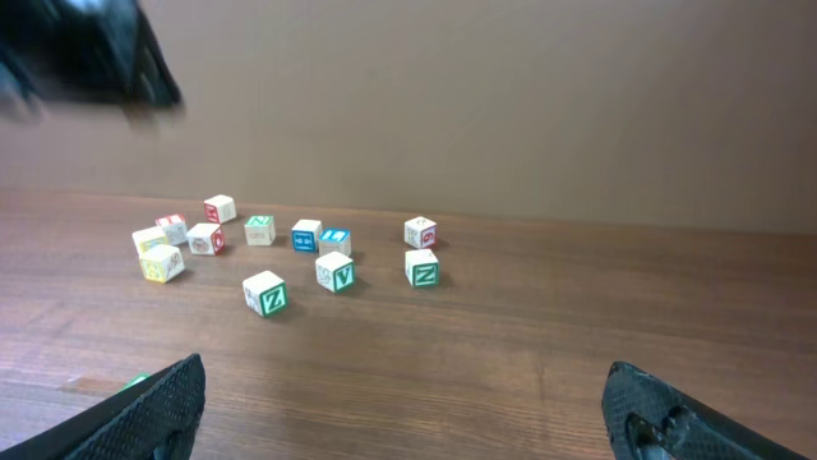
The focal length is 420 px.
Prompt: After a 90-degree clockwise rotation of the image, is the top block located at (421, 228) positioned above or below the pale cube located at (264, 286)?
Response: below

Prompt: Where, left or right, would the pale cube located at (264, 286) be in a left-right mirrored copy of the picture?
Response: right

